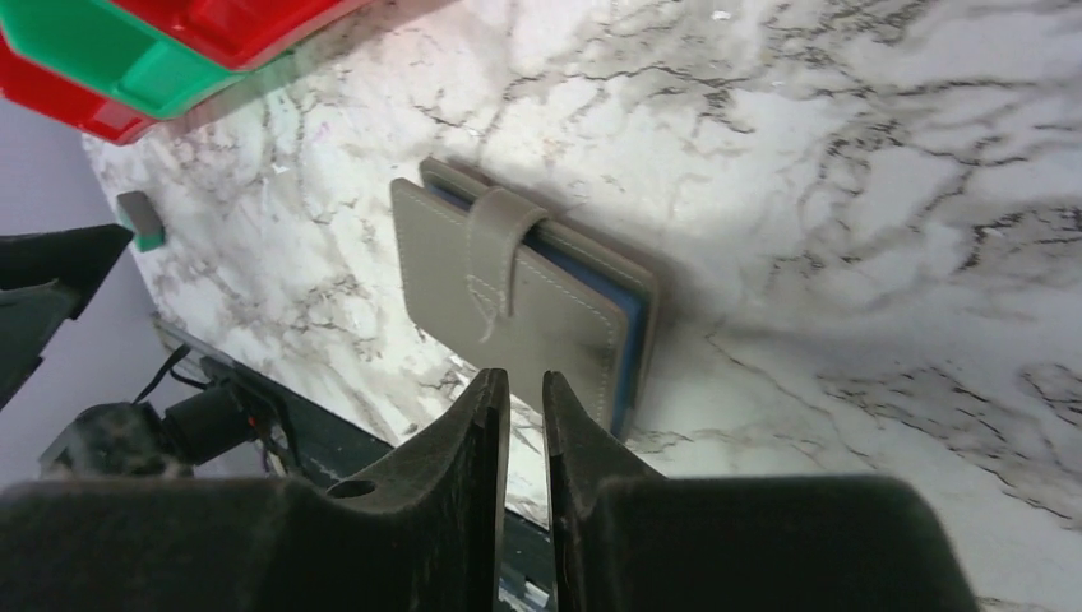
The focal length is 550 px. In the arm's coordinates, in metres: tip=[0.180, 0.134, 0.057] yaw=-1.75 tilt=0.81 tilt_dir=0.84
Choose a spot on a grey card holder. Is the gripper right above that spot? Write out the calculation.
Grey card holder: pixel (535, 302)
Where the gripper would land: (574, 348)
Gap right in the picture ≈ -0.015 m
Gap up in the picture ≈ 0.009 m
Picture right, in the arm's axes = (cos(yaw), sin(yaw)) = (cos(-1.75), sin(-1.75)) = (-0.178, -0.984)
Picture up, in the arm's axes = (-sin(yaw), cos(yaw)) = (0.984, -0.178)
Move = gap right × picture right + gap up × picture up = -0.015 × (-0.178, -0.984) + 0.009 × (0.984, -0.178) = (0.012, 0.013) m
New position = tip + move = (0.180, 0.134) + (0.012, 0.013) = (0.192, 0.147) m
Length of the move = √(0.012² + 0.013²) = 0.018 m
Lined up (within 0.02 m)? 0.018 < 0.02, so yes
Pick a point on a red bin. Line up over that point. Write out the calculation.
Red bin: pixel (237, 32)
Where the gripper would land: (574, 348)
Gap right in the picture ≈ -0.142 m
Gap up in the picture ≈ 0.084 m
Picture right, in the arm's axes = (cos(yaw), sin(yaw)) = (cos(-1.75), sin(-1.75)) = (-0.178, -0.984)
Picture up, in the arm's axes = (-sin(yaw), cos(yaw)) = (0.984, -0.178)
Move = gap right × picture right + gap up × picture up = -0.142 × (-0.178, -0.984) + 0.084 × (0.984, -0.178) = (0.108, 0.125) m
New position = tip + move = (0.180, 0.134) + (0.108, 0.125) = (0.288, 0.259) m
Length of the move = √(0.108² + 0.125²) = 0.165 m
Lined up to begin with (within 0.02 m)? 0.165 ≥ 0.02, so no
